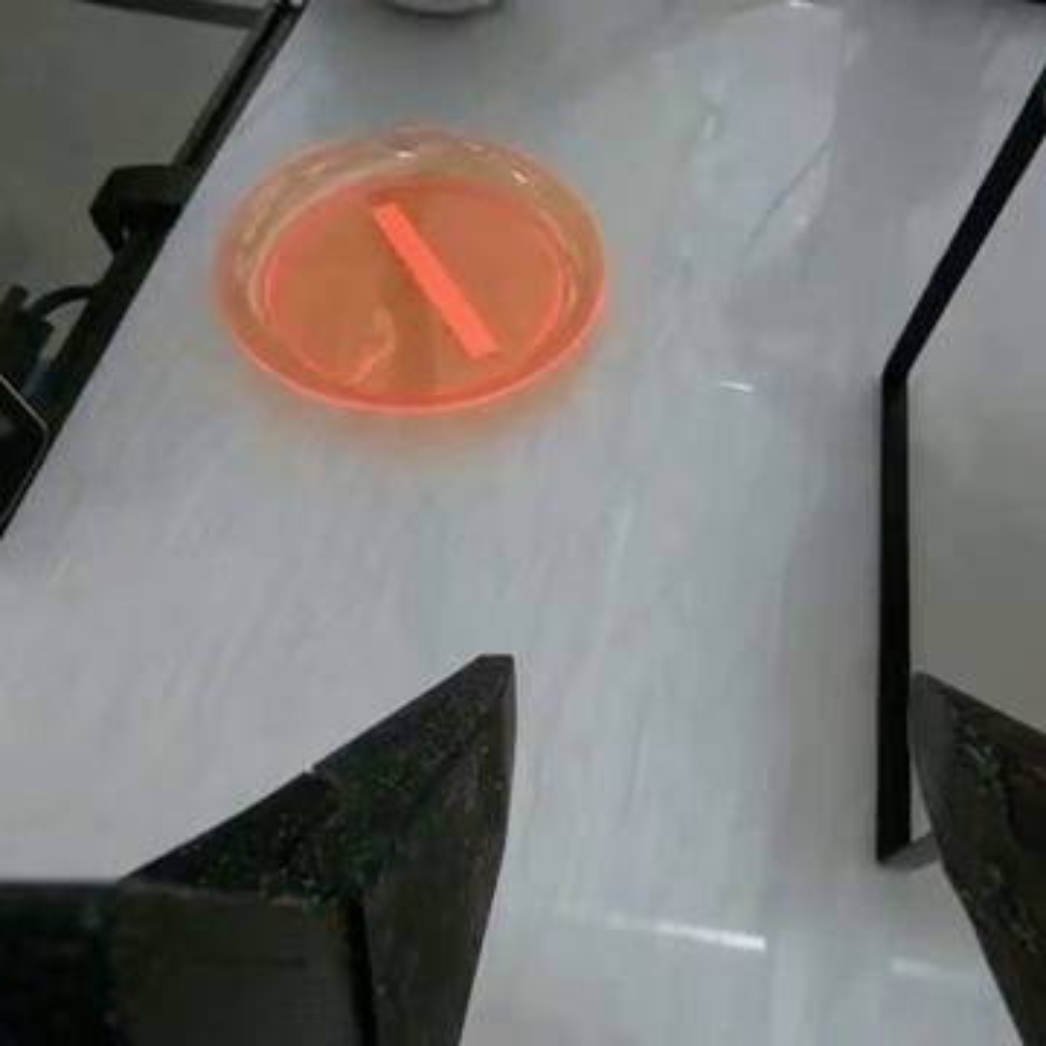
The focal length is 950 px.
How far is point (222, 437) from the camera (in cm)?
34.8
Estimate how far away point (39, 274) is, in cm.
151.2
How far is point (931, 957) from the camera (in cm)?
27.5
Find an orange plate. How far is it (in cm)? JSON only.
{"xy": [414, 268], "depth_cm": 39.0}
